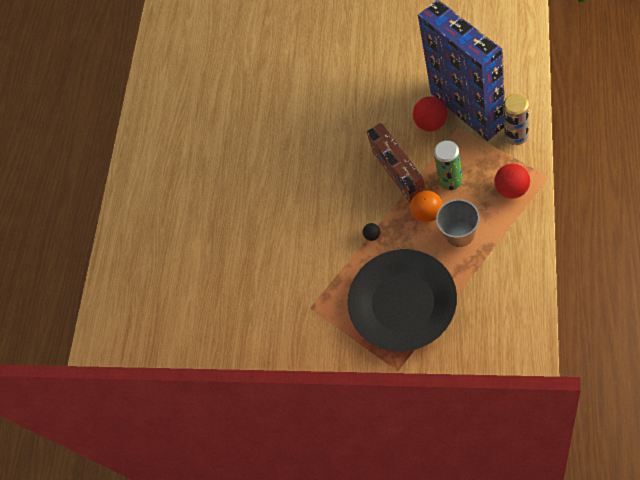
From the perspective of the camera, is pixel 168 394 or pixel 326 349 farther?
pixel 326 349

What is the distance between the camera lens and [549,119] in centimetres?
201.5

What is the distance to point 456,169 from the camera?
191.3cm

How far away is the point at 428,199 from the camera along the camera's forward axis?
1917 millimetres

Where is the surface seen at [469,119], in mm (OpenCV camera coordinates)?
(341, -275, 2021)

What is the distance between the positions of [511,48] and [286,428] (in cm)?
107.2

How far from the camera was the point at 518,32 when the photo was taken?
84.06 inches

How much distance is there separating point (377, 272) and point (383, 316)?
10.1 centimetres

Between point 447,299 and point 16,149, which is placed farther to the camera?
point 16,149

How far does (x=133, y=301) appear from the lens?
2.04 metres

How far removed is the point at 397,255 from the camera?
6.316 feet

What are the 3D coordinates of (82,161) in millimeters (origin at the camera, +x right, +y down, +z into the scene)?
(-853, -282, 3184)

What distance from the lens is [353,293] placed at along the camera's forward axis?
6.257ft

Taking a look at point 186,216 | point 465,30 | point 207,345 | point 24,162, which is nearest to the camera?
point 465,30

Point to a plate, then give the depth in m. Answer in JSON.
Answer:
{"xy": [402, 300], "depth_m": 1.893}

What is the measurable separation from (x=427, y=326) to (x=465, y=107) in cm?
50.8

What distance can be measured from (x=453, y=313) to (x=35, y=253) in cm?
175.2

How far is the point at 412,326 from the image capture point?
6.114ft

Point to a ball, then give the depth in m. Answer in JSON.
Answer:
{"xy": [371, 231], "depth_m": 1.942}
